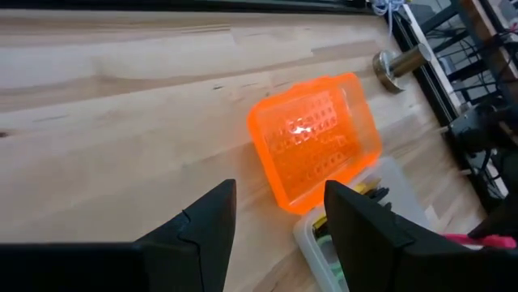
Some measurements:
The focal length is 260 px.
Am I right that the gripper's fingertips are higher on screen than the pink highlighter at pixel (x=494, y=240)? Yes
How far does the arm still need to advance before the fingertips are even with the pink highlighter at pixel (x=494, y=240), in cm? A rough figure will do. 9 cm
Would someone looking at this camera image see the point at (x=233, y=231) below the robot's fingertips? Yes
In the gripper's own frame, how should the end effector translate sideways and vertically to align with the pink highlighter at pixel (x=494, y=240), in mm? Right: 191 mm, down: 96 mm
